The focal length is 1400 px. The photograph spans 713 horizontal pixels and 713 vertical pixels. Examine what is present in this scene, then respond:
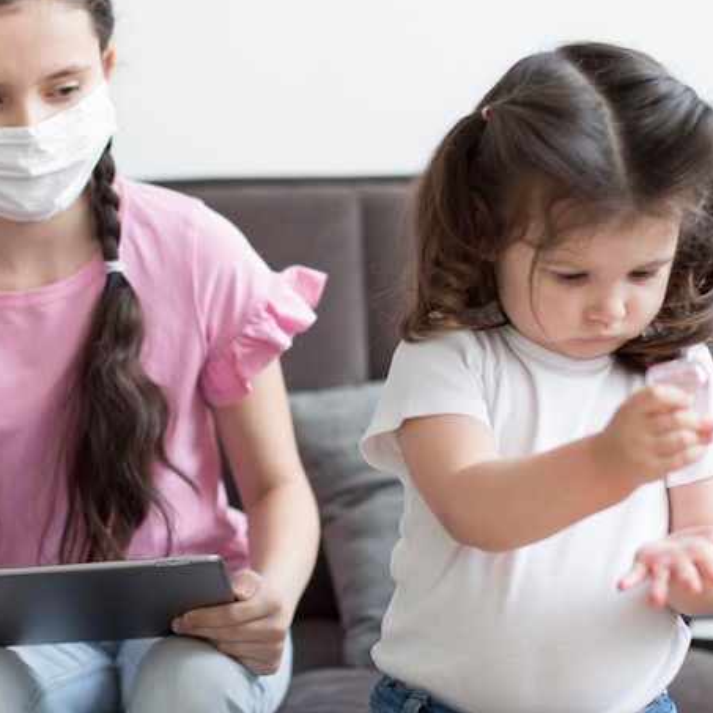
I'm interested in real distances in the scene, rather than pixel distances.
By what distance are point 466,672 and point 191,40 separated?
4.66 feet

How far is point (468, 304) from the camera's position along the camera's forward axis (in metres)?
1.20

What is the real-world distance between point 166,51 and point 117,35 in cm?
9

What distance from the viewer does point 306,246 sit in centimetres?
203

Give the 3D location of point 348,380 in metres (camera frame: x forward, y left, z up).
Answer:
(2.01, 0.01, -0.03)

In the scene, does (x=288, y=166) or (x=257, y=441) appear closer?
(x=257, y=441)

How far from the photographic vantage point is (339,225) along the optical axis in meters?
2.05

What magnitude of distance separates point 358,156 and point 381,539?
2.48ft

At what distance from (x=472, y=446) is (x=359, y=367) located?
92 cm

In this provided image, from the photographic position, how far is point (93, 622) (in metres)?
1.32

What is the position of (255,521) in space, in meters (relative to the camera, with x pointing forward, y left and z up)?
(1.56, 0.11, -0.18)

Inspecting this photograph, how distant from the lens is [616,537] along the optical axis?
3.81 ft

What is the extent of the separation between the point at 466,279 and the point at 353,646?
2.42ft

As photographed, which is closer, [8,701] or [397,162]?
[8,701]

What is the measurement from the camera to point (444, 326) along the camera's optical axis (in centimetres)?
119

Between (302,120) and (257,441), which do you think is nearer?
(257,441)

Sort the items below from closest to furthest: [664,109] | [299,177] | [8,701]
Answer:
[664,109] → [8,701] → [299,177]

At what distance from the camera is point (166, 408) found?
1.53 m

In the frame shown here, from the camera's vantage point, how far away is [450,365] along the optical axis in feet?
3.81

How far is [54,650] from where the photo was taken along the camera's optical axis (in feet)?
4.76

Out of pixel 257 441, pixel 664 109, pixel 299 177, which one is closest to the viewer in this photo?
pixel 664 109

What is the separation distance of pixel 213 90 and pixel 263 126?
0.10 m

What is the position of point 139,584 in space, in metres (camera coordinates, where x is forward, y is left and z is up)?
(1.21, 0.19, -0.20)
